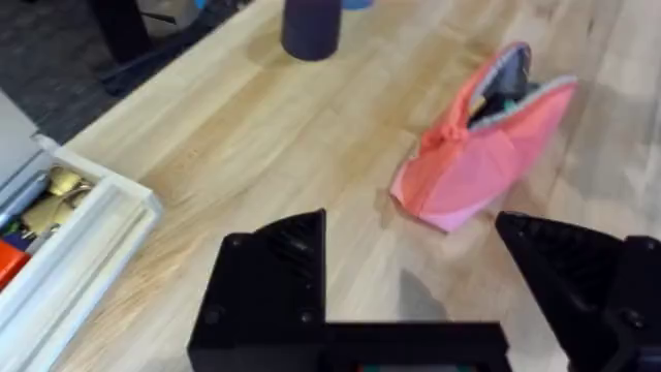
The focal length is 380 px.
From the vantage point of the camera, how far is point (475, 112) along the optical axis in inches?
15.91

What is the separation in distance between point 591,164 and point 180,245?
1.530 feet

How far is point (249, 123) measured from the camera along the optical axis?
0.42 meters

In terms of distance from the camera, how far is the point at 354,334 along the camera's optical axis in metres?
0.11

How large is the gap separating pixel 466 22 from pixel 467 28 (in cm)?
1.3

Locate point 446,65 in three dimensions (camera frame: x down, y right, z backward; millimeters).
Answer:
(-165, 158, -501)

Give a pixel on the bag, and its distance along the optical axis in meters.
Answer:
(485, 156), 0.356 meters

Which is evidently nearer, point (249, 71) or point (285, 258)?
point (285, 258)

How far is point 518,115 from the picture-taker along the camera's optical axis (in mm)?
373

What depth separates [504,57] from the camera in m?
0.39

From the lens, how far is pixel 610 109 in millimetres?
497

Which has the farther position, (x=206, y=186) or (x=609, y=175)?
(x=609, y=175)

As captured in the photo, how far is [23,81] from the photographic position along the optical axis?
4.759 feet

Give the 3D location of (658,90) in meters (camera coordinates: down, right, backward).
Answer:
(-0.139, 0.464, -0.527)

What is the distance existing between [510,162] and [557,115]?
0.07m

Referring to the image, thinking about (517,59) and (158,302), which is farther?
(517,59)

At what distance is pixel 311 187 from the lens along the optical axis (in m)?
0.39

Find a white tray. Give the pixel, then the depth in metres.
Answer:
(63,244), 0.297 metres

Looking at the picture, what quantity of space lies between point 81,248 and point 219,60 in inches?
10.27
